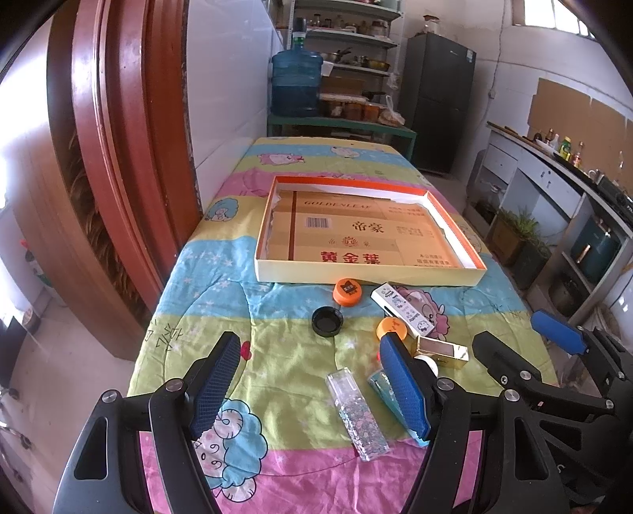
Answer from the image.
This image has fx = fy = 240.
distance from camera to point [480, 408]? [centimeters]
Approximately 6.1 cm
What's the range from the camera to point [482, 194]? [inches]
Approximately 54.7 in
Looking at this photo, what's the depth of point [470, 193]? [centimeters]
Approximately 151.1 cm
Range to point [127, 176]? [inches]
Approximately 8.9 in
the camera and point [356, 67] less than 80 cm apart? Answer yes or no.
No
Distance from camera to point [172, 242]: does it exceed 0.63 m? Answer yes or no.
No
